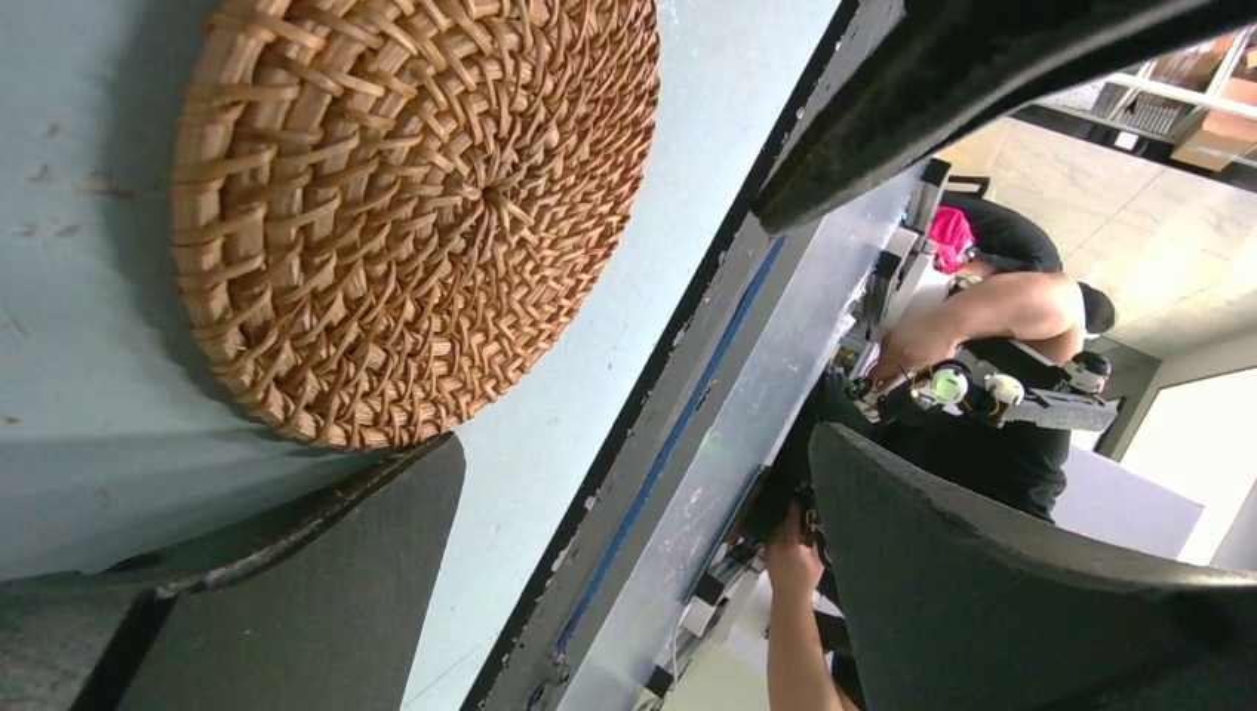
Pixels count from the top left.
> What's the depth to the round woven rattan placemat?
96 millimeters.
